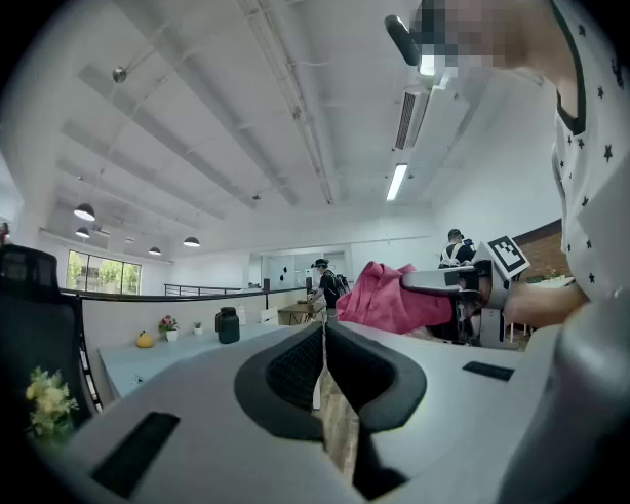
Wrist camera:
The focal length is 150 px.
Seen from the camera, the surface at column 221, row 227 lies at a depth of five hundred thirty-four centimetres.
Of the surface at column 337, row 166 and the surface at column 202, row 215, the camera is closer to the surface at column 337, row 166.
From the surface at column 273, row 143 to the surface at column 309, row 215 it is two hundred forty centimetres.
Of the surface at column 223, row 185 and the surface at column 273, row 143, the camera is closer to the surface at column 273, row 143.
The surface at column 309, row 215 has a depth from the camera of four hundred sixty-two centimetres.
The surface at column 244, row 153 appears at a camera distance of two hundred seventy-one centimetres.
The Euclidean distance from the surface at column 244, row 153 to the surface at column 223, row 185 measures one hundred thirty-two centimetres.
